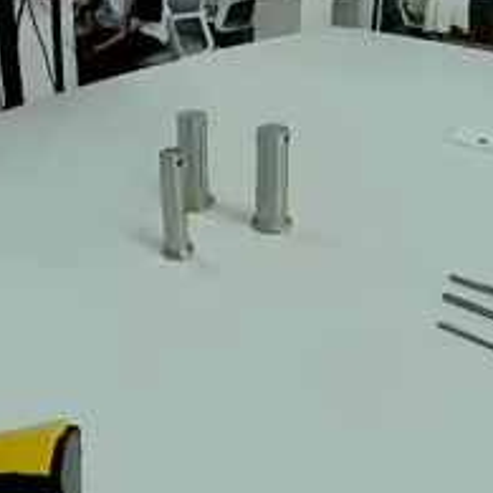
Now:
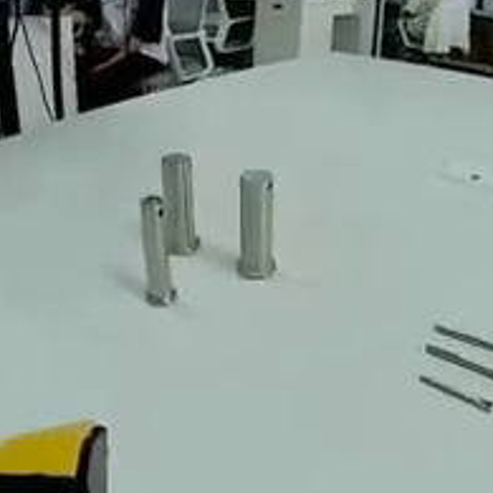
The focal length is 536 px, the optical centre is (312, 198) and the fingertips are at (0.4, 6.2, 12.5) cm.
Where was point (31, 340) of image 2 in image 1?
[47, 296]
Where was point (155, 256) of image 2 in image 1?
[173, 209]
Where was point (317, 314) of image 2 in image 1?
[332, 268]
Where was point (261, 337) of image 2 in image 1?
[279, 288]
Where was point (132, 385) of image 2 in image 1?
[148, 339]
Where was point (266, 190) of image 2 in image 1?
[283, 143]
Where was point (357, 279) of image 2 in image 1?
[372, 233]
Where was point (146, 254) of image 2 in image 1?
[164, 208]
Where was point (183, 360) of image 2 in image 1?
[199, 313]
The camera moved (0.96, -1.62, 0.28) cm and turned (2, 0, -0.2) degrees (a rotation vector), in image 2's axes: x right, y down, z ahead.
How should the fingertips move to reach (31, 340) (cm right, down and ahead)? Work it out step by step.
Match in image 1: (47, 296)
Lens distortion: too large to triangulate
Depth ~ 25.3 cm
Right of the camera ~ -15.1 cm
Down from the camera ~ 7.6 cm
From the fingertips = (right, down, depth) - fingertips = (-15.1, 7.6, 25.3) - (0.4, 6.2, 12.5) = (-15.5, 1.4, 12.8) cm
Between the fingers? no
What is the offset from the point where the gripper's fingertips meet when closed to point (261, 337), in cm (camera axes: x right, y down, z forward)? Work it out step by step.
Match in image 1: (279, 288)
Lens distortion: too large to triangulate
Depth ~ 27.5 cm
Right of the camera ~ -2.7 cm
Down from the camera ~ 7.3 cm
From the fingertips = (right, down, depth) - fingertips = (-2.7, 7.3, 27.5) - (0.4, 6.2, 12.5) = (-3.1, 1.1, 15.0) cm
Between the fingers? no
